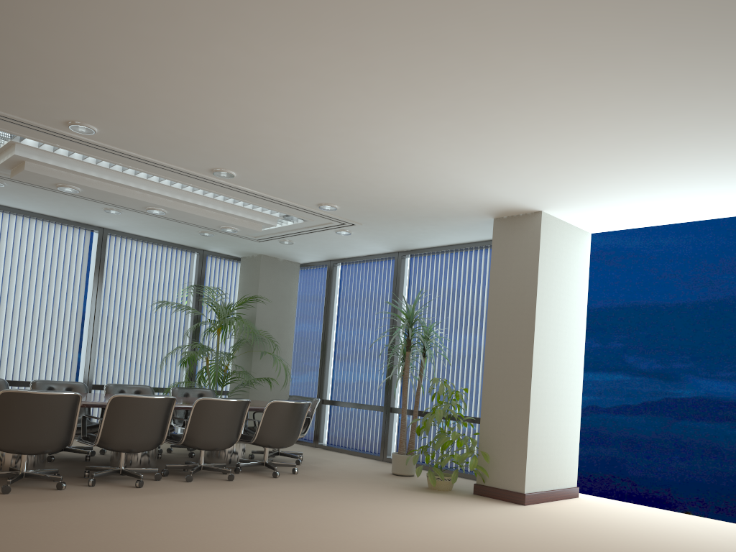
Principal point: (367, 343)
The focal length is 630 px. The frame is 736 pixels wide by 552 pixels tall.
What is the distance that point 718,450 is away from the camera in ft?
94.2

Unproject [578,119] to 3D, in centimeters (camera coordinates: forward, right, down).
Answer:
(436, 145, -154)

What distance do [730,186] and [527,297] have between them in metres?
2.07

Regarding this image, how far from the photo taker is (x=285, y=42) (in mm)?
3642

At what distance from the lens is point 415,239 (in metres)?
8.38

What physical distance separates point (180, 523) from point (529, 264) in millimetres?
4258

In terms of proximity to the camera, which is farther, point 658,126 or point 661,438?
point 661,438

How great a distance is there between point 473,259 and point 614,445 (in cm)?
2506

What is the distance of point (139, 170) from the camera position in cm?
626

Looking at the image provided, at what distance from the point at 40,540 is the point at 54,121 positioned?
3.30 meters

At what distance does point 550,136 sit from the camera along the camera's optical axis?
469 cm

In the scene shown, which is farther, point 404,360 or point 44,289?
point 44,289

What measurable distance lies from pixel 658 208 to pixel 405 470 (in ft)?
13.3

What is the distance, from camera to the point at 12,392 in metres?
5.11

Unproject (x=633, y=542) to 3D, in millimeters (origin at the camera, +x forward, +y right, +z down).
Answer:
(5149, 2158, 1616)

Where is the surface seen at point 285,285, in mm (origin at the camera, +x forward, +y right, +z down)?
(10609, -1378, -966)

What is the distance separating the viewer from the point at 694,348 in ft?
96.7

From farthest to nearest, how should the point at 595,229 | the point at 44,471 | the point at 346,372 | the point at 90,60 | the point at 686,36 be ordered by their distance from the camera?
the point at 346,372 → the point at 595,229 → the point at 44,471 → the point at 90,60 → the point at 686,36

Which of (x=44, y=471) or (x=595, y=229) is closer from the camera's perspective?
(x=44, y=471)

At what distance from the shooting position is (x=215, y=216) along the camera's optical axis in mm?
7335

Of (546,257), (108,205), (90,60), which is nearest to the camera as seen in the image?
(90,60)

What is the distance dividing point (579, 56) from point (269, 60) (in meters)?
1.81

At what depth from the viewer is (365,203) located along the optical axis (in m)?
6.82
